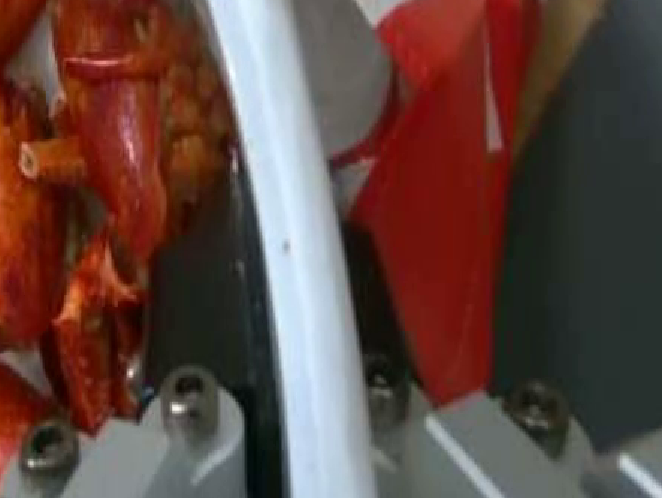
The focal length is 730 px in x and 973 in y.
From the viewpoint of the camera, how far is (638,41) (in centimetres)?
30.6

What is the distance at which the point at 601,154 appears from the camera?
1.040 feet

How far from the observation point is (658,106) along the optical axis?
0.306 meters

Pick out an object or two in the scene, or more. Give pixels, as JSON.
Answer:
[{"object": "bag", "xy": [429, 106]}, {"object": "shrimp", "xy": [26, 135]}]

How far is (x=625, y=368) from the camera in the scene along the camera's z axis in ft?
1.061

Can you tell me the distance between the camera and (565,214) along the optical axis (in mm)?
326

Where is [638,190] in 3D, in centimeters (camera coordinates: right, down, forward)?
(11.8, -1.8, 31.3)

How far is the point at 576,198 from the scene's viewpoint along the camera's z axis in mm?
324

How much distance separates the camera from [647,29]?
0.999 feet

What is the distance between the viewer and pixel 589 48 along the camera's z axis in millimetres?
314
